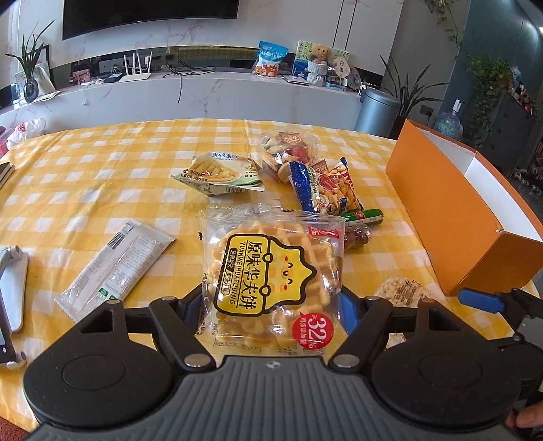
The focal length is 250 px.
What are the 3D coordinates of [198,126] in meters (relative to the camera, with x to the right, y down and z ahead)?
(-0.151, -0.205, 0.475)

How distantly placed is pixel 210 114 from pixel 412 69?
1673mm

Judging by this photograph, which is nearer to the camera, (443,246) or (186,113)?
(443,246)

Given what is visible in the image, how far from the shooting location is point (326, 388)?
5.0 centimetres

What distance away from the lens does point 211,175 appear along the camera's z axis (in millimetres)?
282

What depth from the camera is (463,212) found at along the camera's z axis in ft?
0.780

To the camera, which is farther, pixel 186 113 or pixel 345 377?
pixel 186 113

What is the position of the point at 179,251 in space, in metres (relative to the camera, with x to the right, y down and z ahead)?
(-0.095, 0.026, 0.247)

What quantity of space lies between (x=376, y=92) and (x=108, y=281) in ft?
5.471

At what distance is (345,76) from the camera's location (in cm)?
149.8

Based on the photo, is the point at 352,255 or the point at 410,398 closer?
the point at 410,398

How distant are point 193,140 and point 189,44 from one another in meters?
1.396

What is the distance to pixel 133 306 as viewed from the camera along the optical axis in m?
0.193

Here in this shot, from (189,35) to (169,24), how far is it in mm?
162

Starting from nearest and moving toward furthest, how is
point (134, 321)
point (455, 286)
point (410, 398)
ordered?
point (410, 398) < point (134, 321) < point (455, 286)

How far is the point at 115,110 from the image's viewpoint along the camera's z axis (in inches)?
48.47

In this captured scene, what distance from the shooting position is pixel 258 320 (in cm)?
12.7

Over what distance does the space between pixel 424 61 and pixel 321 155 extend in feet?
6.673

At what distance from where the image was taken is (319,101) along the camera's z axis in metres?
1.481

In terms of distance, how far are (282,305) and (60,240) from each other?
0.894 ft

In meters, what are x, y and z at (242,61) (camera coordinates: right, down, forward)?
(-0.204, -1.112, 1.441)

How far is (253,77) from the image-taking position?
1389mm

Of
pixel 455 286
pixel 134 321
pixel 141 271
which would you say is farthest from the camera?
pixel 455 286
